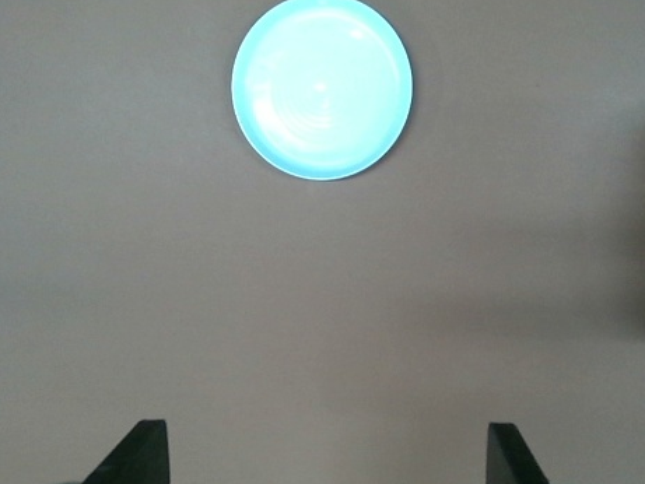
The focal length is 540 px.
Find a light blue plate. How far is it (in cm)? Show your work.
Pixel: (321, 70)
Opposite edges: (257, 151), (387, 21)
Apparent size = √((387 − 257)² + (151 − 21)²) = 184 px
Physical size ≈ 18.6 cm
Distance = focal length × physical size ÷ apparent size = 540 × 18.6 ÷ 184 = 54.6 cm
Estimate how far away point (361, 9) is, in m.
0.54
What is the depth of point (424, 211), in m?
0.58
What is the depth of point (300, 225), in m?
0.59
